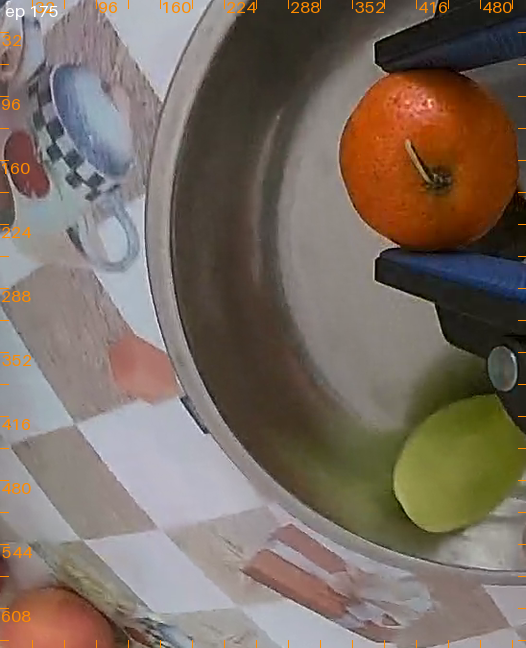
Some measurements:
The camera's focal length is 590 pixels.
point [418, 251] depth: 4 inches.
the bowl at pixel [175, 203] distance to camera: 6 inches.
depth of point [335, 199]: 7 inches.
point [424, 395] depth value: 8 inches.
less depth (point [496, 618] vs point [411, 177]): Point [411, 177].
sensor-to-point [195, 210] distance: 6 inches.
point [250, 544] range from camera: 10 inches.
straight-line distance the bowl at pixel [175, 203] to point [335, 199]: 2 inches.
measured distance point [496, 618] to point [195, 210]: 9 inches.
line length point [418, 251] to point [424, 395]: 4 inches.
